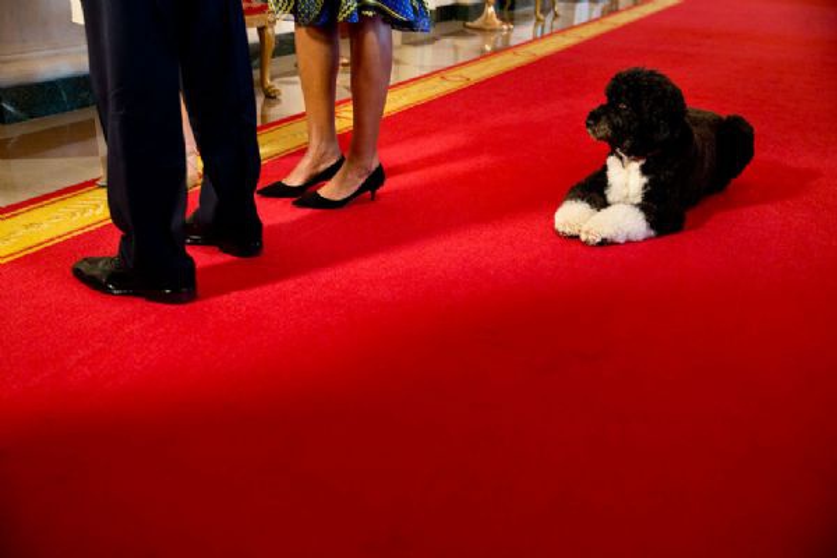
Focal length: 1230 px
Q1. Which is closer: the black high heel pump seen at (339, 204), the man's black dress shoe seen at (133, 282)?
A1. Pretty sure it's the man's black dress shoe.

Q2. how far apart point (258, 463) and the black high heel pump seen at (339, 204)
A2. About 1.12 metres, straight-line.

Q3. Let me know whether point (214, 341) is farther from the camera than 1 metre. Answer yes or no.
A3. Yes

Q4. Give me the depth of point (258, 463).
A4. Looks like 2.24 metres.

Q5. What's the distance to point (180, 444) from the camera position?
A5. Estimated at 2.28 metres.

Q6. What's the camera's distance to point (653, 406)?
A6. Close to 2.40 metres.

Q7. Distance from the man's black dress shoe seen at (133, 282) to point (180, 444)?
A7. ~0.52 metres

